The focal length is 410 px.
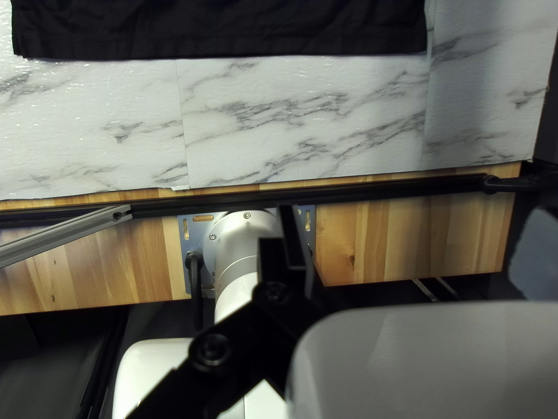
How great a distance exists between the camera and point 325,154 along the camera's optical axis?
0.539 metres

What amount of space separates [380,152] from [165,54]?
0.972 ft

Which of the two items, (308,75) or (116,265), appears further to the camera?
(116,265)

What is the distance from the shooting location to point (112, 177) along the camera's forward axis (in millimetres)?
503

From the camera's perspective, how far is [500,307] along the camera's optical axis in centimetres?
8.4

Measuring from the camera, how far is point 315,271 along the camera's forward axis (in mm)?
589

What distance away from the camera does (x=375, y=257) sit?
609 mm

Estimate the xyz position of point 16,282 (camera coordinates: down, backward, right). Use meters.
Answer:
(0.102, -0.537, -0.368)

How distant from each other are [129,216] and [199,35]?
236 mm

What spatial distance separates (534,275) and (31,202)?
1.753ft

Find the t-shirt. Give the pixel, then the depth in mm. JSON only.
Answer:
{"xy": [219, 26], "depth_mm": 465}

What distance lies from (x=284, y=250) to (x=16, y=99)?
474mm

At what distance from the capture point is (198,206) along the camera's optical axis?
528 millimetres

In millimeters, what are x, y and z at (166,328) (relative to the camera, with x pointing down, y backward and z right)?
(313, -1047, -295)

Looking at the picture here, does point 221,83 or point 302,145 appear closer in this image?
point 221,83

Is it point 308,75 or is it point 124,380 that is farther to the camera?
point 308,75

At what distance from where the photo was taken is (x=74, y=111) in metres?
0.468

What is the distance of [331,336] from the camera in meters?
0.077
